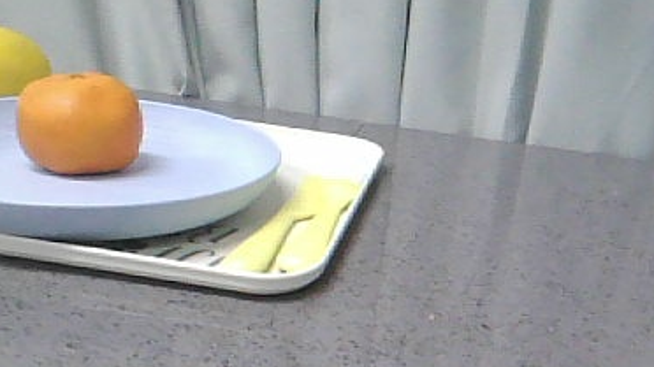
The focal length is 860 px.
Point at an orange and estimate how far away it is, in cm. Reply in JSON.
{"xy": [79, 125], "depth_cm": 50.6}
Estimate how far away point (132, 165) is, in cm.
56.4
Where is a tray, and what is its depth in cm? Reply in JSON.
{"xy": [181, 257], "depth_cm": 45.6}
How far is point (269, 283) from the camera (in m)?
0.42
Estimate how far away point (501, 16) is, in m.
0.70
